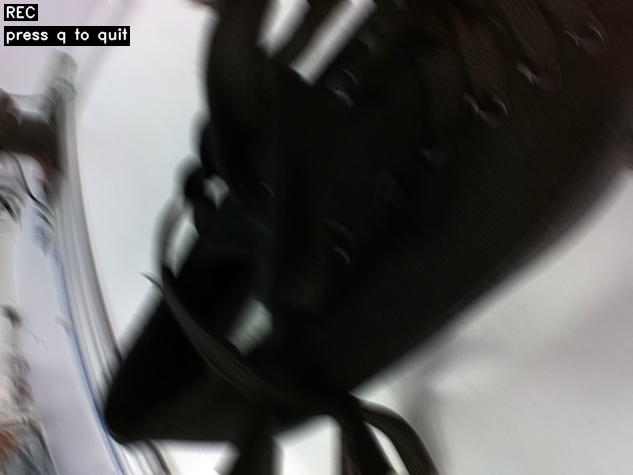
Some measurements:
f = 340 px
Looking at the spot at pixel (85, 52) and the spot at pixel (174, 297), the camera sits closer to the spot at pixel (174, 297).
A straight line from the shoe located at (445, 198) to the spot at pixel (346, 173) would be 23 millimetres long.
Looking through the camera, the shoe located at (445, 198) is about 68 millimetres away.
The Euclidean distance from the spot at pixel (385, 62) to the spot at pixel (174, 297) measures 74 millimetres.
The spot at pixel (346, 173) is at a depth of 62 millimetres.
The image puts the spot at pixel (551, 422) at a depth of 80 millimetres.
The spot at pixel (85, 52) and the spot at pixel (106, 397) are 536 millimetres apart.
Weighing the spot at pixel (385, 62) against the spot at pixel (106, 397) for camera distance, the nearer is the spot at pixel (385, 62).
